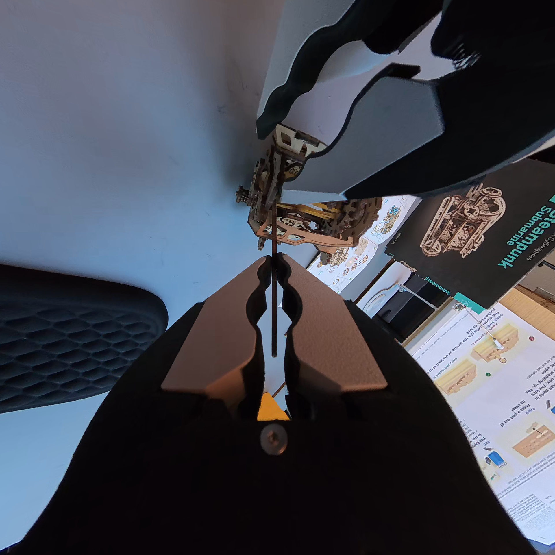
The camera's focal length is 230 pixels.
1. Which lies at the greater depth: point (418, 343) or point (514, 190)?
Point (418, 343).
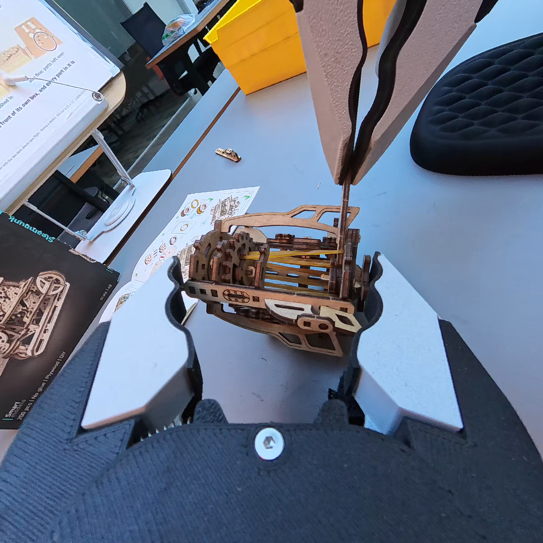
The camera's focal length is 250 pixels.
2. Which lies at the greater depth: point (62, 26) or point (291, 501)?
Point (62, 26).
